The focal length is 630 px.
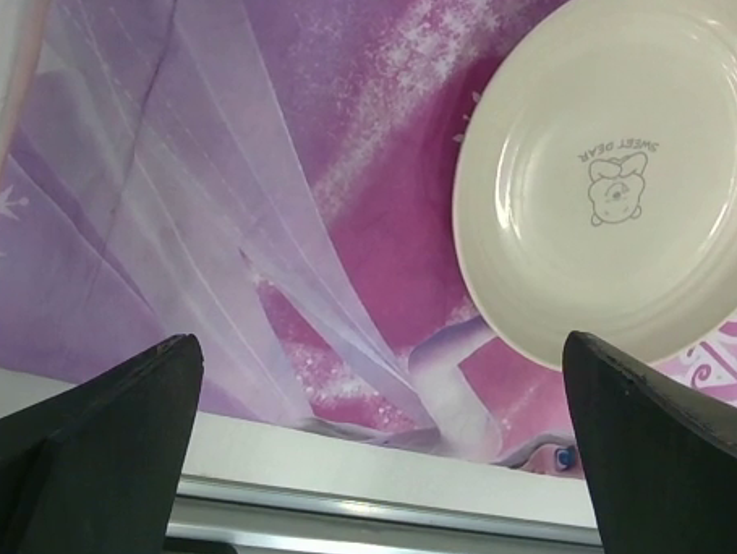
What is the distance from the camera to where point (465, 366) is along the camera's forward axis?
13.35 inches

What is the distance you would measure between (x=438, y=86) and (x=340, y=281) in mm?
101

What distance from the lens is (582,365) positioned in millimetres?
135

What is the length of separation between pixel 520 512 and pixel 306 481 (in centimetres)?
14.0

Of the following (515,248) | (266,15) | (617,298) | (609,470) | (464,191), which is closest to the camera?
(609,470)

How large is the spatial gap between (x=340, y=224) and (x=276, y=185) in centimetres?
3.5

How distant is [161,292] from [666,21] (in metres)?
0.27

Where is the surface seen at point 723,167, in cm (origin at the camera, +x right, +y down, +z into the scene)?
(19.0, -5.9, 33.4)

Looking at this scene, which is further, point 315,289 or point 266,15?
point 315,289

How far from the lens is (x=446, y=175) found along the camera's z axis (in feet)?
0.99

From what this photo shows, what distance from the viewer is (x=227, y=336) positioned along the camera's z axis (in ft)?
0.98

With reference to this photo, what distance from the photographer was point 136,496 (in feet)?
0.37

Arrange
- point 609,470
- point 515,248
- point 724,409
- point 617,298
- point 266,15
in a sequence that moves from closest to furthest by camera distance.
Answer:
point 724,409 → point 609,470 → point 266,15 → point 515,248 → point 617,298

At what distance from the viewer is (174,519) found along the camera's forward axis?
331mm

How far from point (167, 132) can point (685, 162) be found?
0.26 meters

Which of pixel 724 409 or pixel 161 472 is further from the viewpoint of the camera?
pixel 161 472

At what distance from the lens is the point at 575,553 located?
41.9 cm

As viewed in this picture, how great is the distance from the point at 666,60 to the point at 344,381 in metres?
0.23

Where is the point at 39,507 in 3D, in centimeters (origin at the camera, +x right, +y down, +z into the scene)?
(-4.2, 3.0, 8.2)

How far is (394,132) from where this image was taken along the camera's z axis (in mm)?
288

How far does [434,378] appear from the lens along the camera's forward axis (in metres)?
0.34

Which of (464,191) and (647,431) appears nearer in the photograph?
(647,431)

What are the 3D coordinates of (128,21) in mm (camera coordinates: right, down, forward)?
(-95, -101, 248)
